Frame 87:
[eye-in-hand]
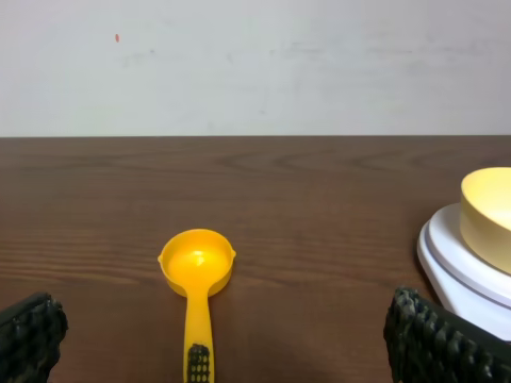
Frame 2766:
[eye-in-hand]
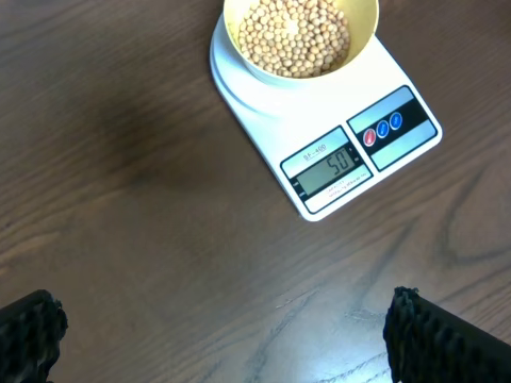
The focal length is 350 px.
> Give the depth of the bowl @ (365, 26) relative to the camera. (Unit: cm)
28.6
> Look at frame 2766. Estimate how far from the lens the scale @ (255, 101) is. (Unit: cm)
30.9
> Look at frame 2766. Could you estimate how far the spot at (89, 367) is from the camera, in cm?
29.5
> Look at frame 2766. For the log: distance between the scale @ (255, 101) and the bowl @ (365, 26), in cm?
10.6
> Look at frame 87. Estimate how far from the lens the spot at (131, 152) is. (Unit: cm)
52.2
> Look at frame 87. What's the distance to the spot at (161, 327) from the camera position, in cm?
26.2
